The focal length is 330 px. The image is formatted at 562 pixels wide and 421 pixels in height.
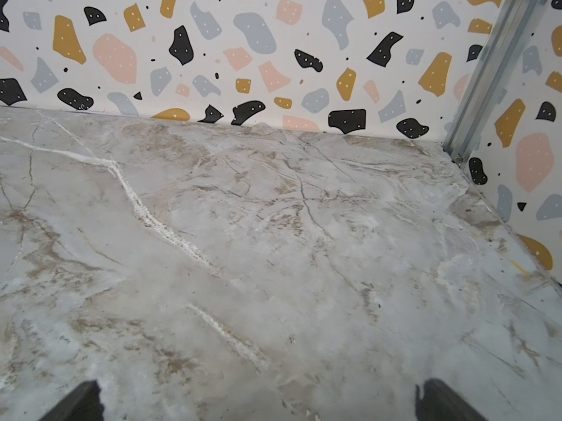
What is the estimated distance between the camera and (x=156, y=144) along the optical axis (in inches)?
15.17

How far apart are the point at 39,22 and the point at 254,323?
1.493 feet

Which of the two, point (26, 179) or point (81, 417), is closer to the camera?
point (81, 417)

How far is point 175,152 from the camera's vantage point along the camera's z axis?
378mm

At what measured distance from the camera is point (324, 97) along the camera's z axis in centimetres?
47.4

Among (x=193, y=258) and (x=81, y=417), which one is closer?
(x=81, y=417)

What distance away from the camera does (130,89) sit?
1.491ft

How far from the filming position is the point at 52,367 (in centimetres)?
18.3

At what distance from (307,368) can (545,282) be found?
22.4cm

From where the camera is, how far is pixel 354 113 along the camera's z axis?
1.601 ft

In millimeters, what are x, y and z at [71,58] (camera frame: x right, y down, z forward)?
(-285, -194, 428)

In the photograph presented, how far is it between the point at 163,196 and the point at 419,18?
373mm

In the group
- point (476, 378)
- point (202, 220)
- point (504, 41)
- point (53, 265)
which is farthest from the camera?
point (504, 41)

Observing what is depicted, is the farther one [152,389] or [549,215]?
[549,215]

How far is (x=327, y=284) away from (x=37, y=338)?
19.8cm

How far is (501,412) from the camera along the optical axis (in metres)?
0.202

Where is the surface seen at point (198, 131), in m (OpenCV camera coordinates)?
(-0.109, -0.096, 0.419)

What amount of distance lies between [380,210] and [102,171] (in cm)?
29.0

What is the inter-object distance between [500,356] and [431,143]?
0.994ft

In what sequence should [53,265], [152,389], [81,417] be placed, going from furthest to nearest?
[53,265] > [152,389] > [81,417]

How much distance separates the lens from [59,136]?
37.3cm

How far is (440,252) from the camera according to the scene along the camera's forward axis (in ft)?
0.993

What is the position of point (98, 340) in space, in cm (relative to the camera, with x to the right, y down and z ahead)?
(-11.5, 7.6, 19.9)
